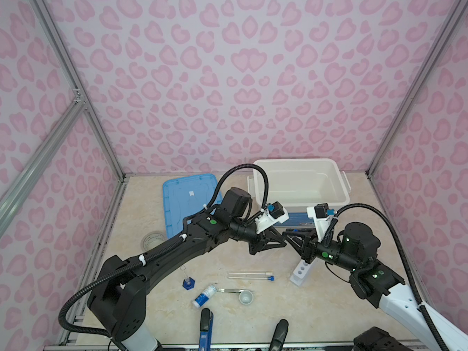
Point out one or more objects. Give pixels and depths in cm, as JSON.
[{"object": "blue black stapler", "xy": [206, 326], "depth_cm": 76.7}, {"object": "aluminium diagonal frame bar", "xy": [68, 121], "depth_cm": 84.0}, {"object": "blue hexagonal cap needle", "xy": [188, 283], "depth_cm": 88.9}, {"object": "small white round cup", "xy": [246, 297], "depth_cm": 85.5}]
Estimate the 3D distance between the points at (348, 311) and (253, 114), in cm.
77.7
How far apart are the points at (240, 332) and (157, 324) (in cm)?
26.0
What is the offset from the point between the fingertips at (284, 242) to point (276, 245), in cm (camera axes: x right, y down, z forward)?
-2.3, 0.7, -1.2
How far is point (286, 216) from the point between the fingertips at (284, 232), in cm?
8.0
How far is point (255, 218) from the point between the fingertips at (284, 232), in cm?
13.0
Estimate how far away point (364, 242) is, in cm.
55.3
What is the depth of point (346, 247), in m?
0.60
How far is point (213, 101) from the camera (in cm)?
99.5
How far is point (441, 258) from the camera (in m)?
0.87
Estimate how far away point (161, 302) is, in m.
0.86
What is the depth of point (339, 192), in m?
0.96
